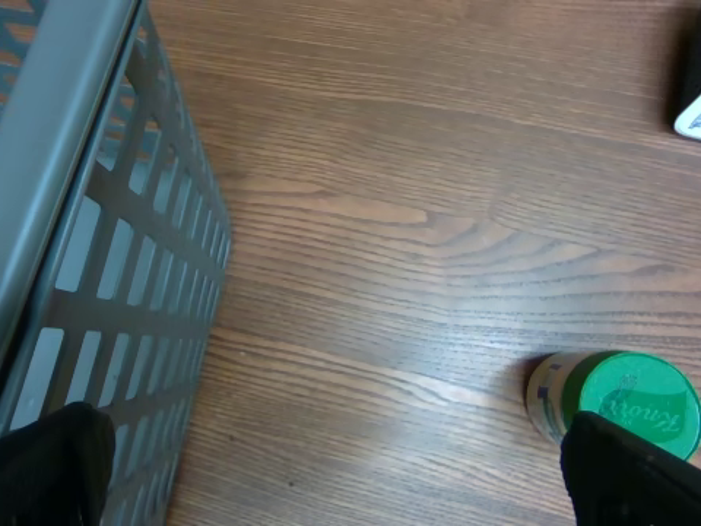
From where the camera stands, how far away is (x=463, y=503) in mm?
331

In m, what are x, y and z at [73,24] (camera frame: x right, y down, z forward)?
(-0.053, -0.046, 0.088)

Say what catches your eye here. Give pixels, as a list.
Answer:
- grey mesh basket [54,250]

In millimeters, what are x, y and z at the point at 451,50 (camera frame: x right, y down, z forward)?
(84, -177, 398)

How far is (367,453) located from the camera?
0.337 meters

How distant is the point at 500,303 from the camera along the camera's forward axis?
35.7 cm

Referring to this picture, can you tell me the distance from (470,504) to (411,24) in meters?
0.379

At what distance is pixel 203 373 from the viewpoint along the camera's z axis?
346 millimetres

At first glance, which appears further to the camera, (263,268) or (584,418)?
(263,268)

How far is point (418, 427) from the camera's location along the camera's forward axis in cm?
34.0

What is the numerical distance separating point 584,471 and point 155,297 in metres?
0.169

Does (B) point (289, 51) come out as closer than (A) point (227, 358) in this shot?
No

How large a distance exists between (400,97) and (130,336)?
297mm

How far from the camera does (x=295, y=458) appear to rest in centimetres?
33.6

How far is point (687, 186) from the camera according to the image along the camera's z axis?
374mm

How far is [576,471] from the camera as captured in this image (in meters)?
0.093
